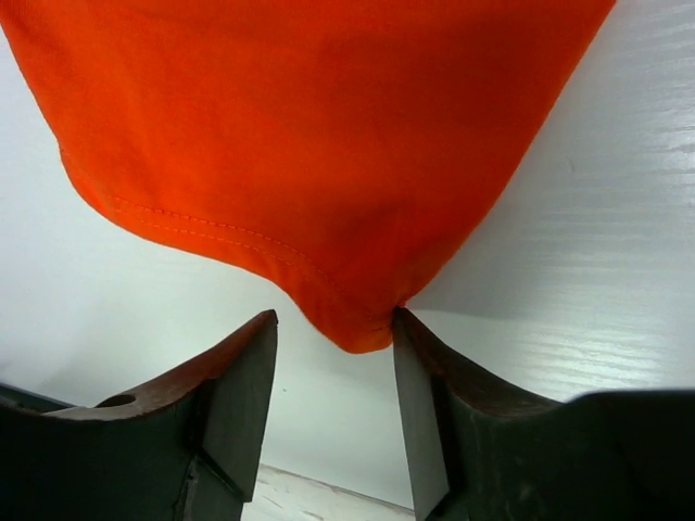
- the spot at (624, 130) observed depth: 0.096 m
- the spot at (203, 435) observed depth: 0.077 m
- the spot at (388, 152) observed depth: 0.117 m
- the spot at (338, 65) observed depth: 0.109 m
- the spot at (45, 59) observed depth: 0.133 m
- the spot at (406, 227) observed depth: 0.128 m
- the spot at (444, 411) distance from lens: 0.073 m
